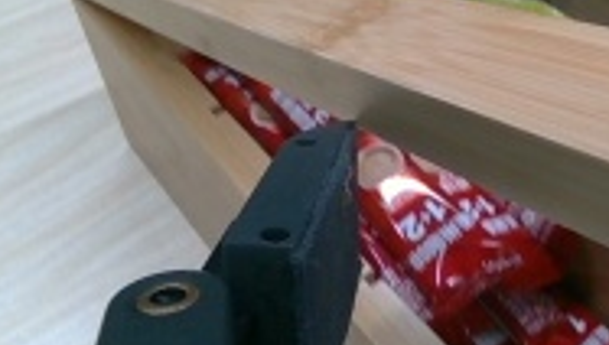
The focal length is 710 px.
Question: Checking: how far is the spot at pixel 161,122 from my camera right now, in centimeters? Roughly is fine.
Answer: approx. 23 centimeters

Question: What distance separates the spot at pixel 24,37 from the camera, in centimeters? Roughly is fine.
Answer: approx. 35 centimeters

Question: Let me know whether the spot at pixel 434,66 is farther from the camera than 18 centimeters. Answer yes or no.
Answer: no

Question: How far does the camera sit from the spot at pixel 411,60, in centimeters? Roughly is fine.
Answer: approx. 10 centimeters

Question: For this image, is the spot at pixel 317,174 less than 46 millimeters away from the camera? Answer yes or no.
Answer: no

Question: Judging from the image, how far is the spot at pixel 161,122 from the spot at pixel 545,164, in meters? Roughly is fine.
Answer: approx. 0.16 meters

